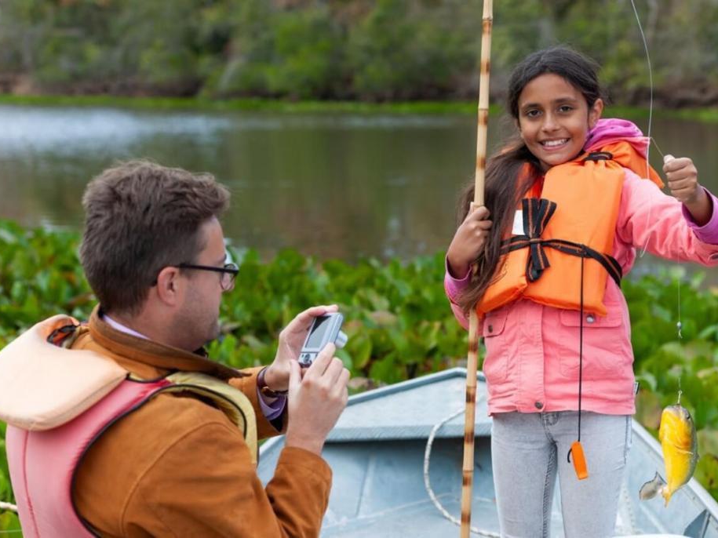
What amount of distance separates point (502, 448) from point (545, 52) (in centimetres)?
102

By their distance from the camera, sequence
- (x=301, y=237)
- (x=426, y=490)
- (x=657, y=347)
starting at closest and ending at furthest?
(x=426, y=490) → (x=657, y=347) → (x=301, y=237)

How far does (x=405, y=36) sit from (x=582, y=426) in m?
46.7

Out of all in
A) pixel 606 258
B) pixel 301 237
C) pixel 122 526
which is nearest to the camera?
pixel 122 526

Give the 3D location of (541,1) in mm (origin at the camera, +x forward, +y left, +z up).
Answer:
(41141, -7724, 11337)

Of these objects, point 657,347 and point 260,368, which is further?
point 657,347

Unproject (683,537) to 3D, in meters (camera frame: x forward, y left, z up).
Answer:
(2.12, -0.71, -0.59)

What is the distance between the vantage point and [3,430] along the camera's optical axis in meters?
4.13

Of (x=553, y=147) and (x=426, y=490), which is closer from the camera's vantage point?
(x=553, y=147)

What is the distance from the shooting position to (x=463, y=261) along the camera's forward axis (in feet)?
8.04

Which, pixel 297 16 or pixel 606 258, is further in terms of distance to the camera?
pixel 297 16

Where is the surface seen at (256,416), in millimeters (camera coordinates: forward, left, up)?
(2337, 246, -357)

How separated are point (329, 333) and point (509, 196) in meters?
0.66

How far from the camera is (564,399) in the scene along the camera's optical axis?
7.74 feet

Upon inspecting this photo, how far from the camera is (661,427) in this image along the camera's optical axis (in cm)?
251

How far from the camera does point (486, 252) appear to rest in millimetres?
2473

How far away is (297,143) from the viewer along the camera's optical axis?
26.1 m

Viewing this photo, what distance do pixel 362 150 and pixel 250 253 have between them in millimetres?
16917

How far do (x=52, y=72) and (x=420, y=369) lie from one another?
173ft

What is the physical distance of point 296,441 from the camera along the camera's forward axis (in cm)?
196

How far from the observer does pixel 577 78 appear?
242 centimetres

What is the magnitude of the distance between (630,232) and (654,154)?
19487 millimetres

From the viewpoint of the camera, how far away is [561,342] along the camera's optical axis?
237 cm
